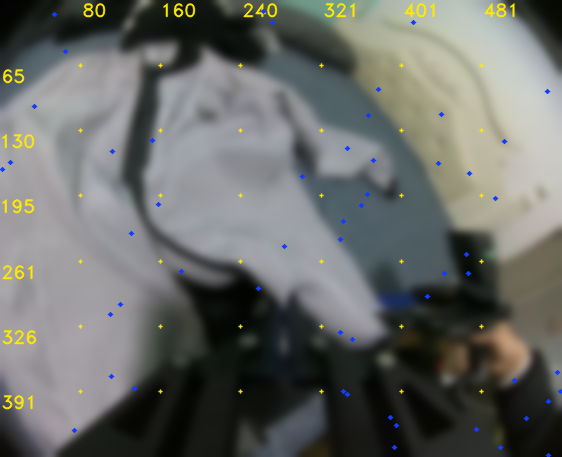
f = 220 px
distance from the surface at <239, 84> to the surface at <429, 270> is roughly 59 cm
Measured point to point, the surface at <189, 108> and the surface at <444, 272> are 74 cm apart.
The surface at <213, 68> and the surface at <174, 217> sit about 32 cm from each other.
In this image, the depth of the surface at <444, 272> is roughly 51 cm.
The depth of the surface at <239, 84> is 30 cm.
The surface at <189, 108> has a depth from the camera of 24 cm.
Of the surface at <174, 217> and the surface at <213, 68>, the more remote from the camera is the surface at <213, 68>.
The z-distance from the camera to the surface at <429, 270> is 46 cm.
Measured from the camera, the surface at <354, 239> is 35 cm away.
